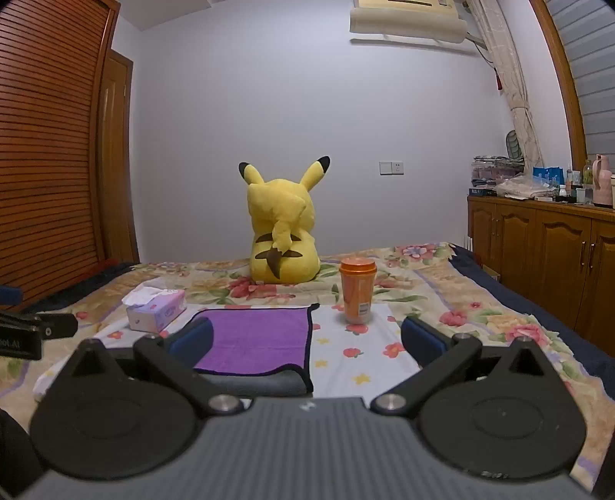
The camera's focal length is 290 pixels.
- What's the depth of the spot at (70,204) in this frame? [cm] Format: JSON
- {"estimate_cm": 78.5}
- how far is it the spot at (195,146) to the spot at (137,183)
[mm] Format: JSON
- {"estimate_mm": 577}
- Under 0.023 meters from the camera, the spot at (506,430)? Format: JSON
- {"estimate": false}
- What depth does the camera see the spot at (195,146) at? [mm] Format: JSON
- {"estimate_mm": 1832}
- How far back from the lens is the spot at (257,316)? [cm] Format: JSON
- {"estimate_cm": 65.1}
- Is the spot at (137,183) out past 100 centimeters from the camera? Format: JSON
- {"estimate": true}
